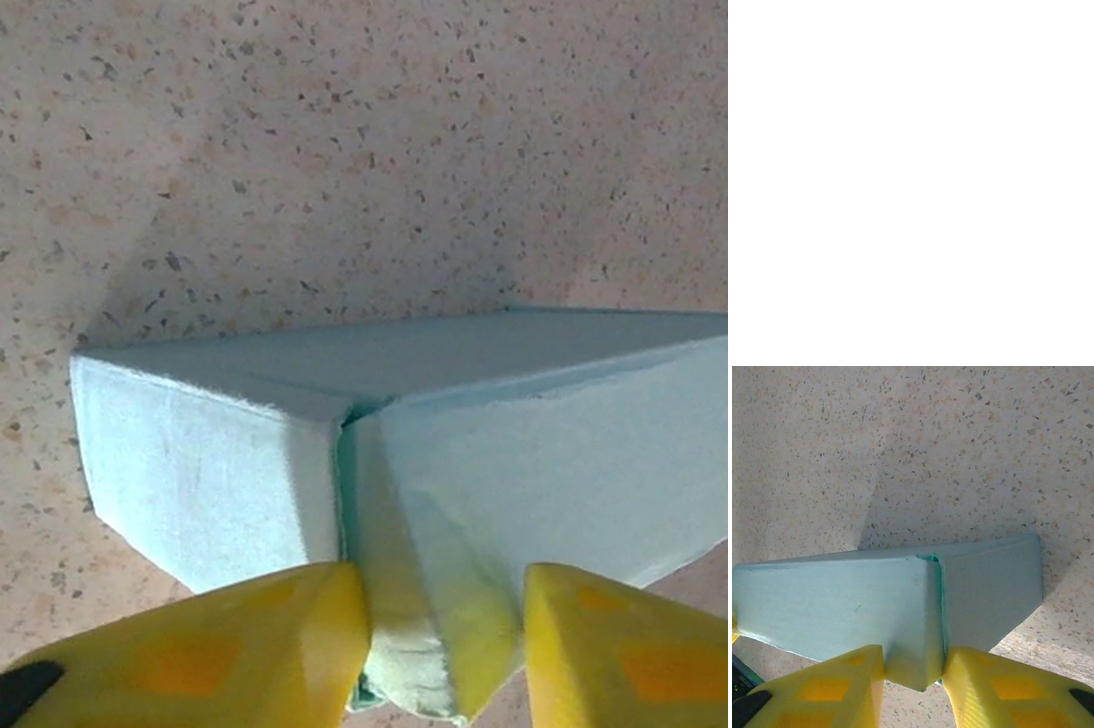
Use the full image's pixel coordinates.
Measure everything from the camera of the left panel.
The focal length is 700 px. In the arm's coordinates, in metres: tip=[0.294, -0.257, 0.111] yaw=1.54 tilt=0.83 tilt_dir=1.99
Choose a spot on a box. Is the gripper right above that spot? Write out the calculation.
Box: pixel (563, 433)
Spot straight below the gripper: (429, 598)
Error right in the picture ≈ 0.027 m
Error up in the picture ≈ 0.018 m
Picture right, in the arm's axes = (cos(yaw), sin(yaw)) = (cos(1.54), sin(1.54)) = (0.031, 1.000)
Picture up, in the arm's axes = (-sin(yaw), cos(yaw)) = (-1.000, 0.031)
Move = error right × picture right + error up × picture up = 0.027 × (0.031, 1.000) + 0.018 × (-1.000, 0.031) = (-0.017, 0.028) m
Goal = tip + move = (0.294, -0.257) + (-0.017, 0.028) = (0.277, -0.229) m
Distance to move = √((-0.017)² + 0.028²) = 0.033 m
Lined up (within 0.02 m)? 0.033 ≥ 0.02, so no
